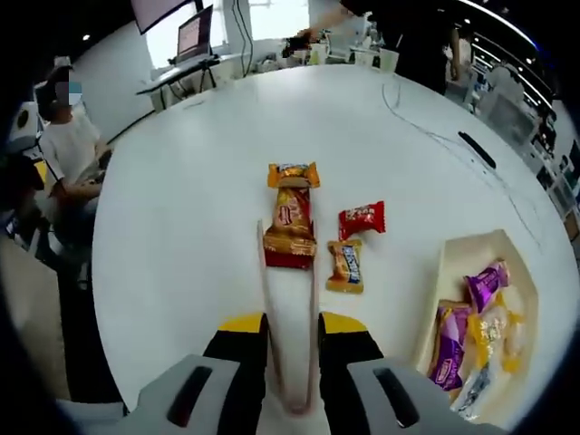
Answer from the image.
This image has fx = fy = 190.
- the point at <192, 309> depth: 16.9 cm.
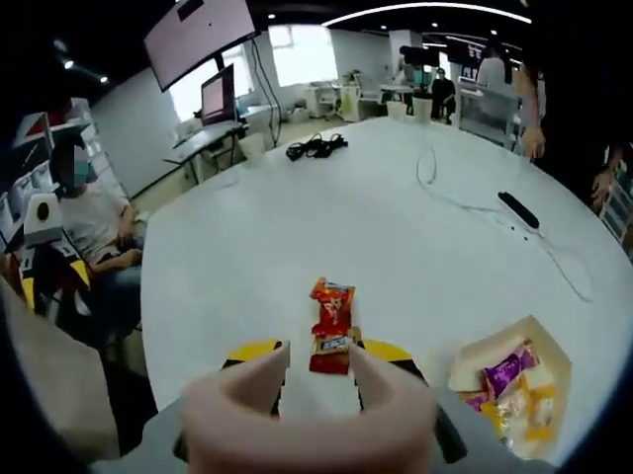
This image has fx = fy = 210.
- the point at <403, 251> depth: 33.8 cm.
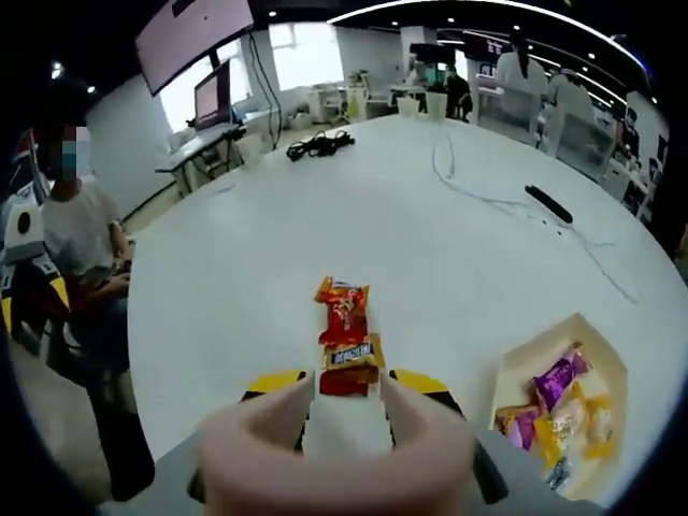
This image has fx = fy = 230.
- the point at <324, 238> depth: 40.7 cm.
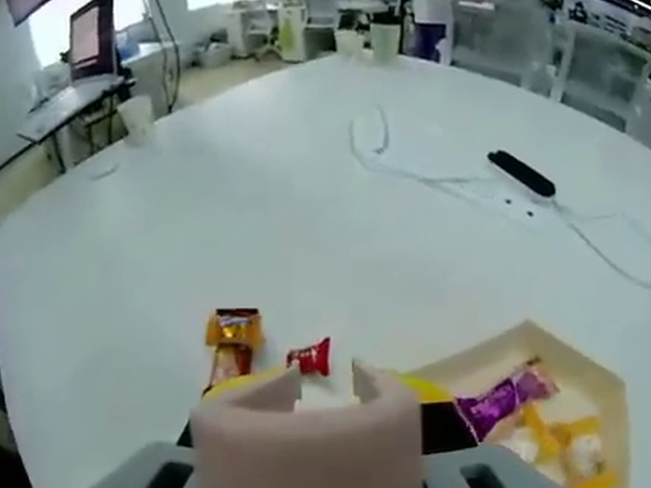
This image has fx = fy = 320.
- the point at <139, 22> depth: 295.5 cm.
